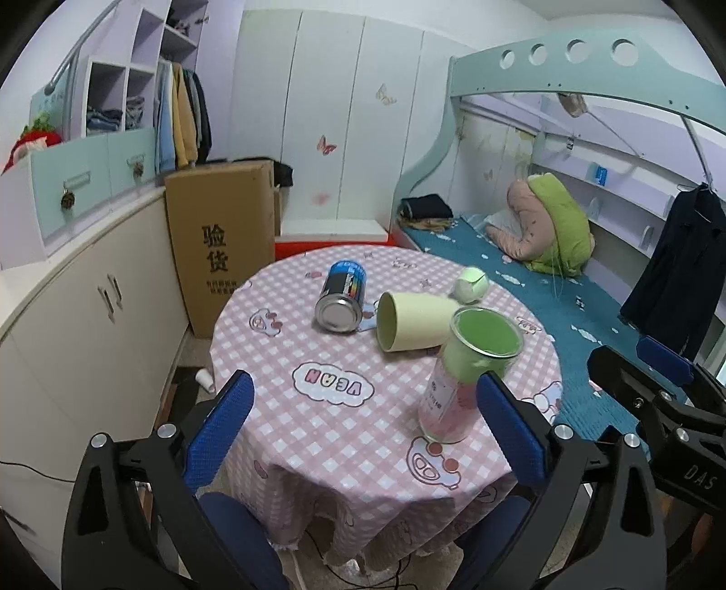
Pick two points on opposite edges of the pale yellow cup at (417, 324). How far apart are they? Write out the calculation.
Real size ≈ 7.2 cm
Edge pixels: (417, 349), (418, 293)
Size in the image = √((418 - 417)² + (349 - 293)²) = 56 px
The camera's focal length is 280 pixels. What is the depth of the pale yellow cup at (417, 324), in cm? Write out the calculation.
Depth = focal length · real size / size in the image = 280 · 7.2 / 56 = 36.0 cm
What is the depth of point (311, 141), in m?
1.544
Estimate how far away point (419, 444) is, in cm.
25.9
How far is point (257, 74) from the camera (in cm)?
120.8
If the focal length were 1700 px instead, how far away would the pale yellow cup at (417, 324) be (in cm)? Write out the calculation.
Depth = focal length · real size / size in the image = 1700 · 7.2 / 56 = 218.6 cm
